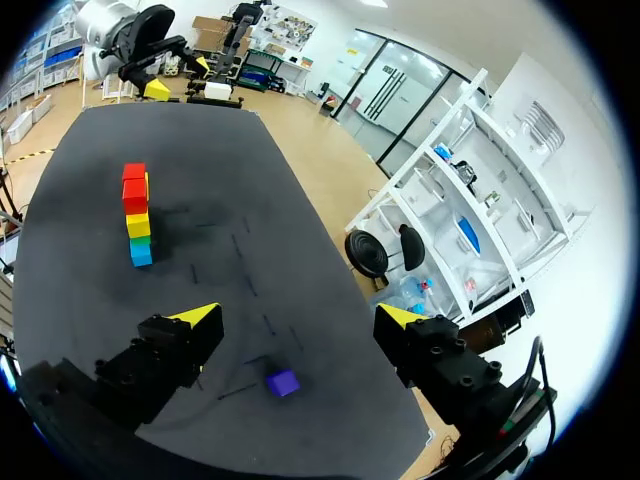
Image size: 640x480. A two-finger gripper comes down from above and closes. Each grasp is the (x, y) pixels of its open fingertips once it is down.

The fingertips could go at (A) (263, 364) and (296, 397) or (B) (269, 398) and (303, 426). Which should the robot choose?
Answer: A

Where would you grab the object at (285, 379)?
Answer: [[261, 401], [295, 364]]

